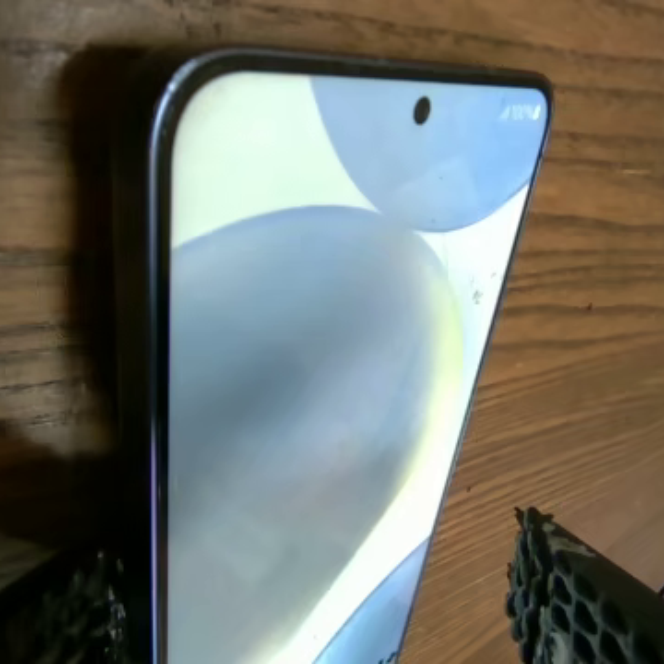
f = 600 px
So if I just push forward from here, do I pass within 3 cm of the phone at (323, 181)?
=> No
